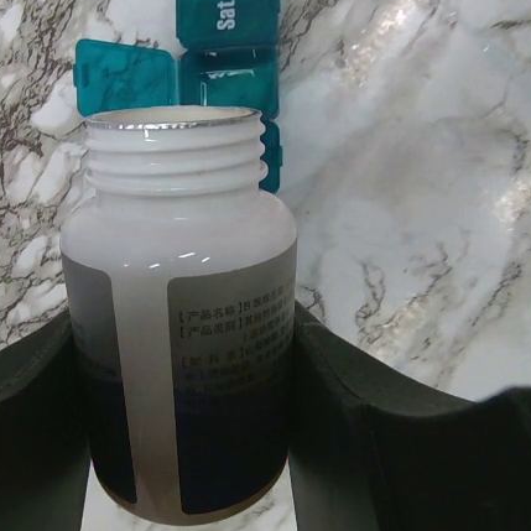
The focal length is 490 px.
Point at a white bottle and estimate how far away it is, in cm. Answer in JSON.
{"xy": [178, 255], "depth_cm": 8.2}
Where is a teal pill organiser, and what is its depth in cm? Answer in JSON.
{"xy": [228, 8], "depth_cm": 18.3}
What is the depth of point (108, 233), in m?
0.087
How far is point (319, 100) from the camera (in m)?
0.205
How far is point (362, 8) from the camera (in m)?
0.198
